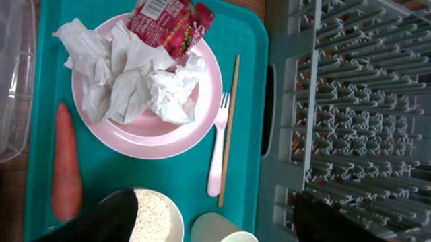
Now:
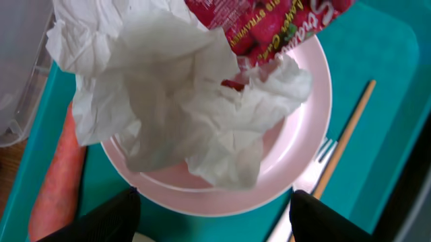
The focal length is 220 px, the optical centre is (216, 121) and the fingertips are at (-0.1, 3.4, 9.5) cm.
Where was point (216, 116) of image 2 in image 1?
[167, 88]
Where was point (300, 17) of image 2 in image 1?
[191, 32]
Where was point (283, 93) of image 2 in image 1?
[194, 69]
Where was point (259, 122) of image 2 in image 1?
[187, 86]
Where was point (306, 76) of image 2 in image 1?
[202, 58]
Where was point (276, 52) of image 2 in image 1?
[185, 51]
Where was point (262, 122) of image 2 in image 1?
[189, 86]
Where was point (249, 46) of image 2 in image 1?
[170, 49]
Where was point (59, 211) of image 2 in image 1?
[75, 187]
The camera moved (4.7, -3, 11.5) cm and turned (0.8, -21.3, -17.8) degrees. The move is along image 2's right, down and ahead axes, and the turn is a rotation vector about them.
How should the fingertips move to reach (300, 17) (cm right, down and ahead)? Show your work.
Same point in image 1: (191, 32)
Lens distortion: small
Without the rotation = (191, 32) rotated by (-0.8, 21.3, 17.8) degrees = (303, 41)
Parallax in y = 41 - 17 = 24 px
Pixels from centre = 41 - 121 = -80 px
Depth = (focal length × move down - pixels from centre × move ahead) / parallax = (220 × (-3) - (-80) × 11.5) / 24 = (-660 - (-920)) / 24 = 260 / 24 = 10.8 cm
Right of the camera = (x - centre x) × depth / focal length = (300 - 216) × 10.8 / 220 = 4.1 cm
Down from the camera = (y - centre y) × depth / focal length = (17 - 121) × 10.8 / 220 = -5.1 cm
From the fingertips = (right, down, depth) - fingertips = (4.1, -5.1, 10.8) - (-0.1, 3.4, 9.5) = (4.2, -8.5, 1.3) cm
If I closed now, would that point be between the fingertips? no
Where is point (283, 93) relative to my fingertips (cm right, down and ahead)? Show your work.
Same point in image 1: (194, 69)
Lens distortion: small, but there's too little parallax to triangulate reliably
Estimated depth ≈ 11.8 cm
Right of the camera = (x - centre x) × depth / focal length = (283 - 216) × 11.8 / 220 = 3.6 cm
Down from the camera = (y - centre y) × depth / focal length = (93 - 121) × 11.8 / 220 = -1.5 cm
From the fingertips = (right, down, depth) - fingertips = (3.6, -1.5, 11.8) - (-0.1, 3.4, 9.5) = (3.7, -4.9, 2.3) cm
If I closed now, would that point be between the fingertips? no
